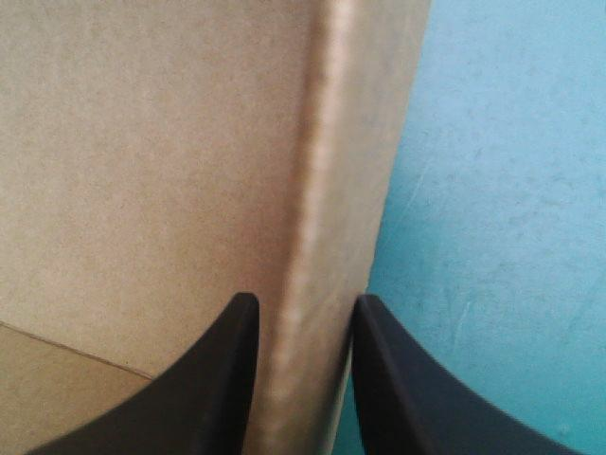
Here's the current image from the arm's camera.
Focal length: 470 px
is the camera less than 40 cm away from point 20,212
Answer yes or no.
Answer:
yes
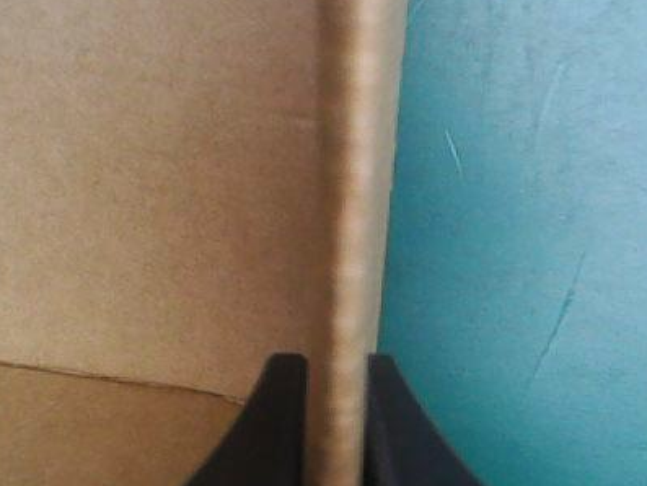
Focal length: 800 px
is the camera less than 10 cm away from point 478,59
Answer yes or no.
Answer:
no
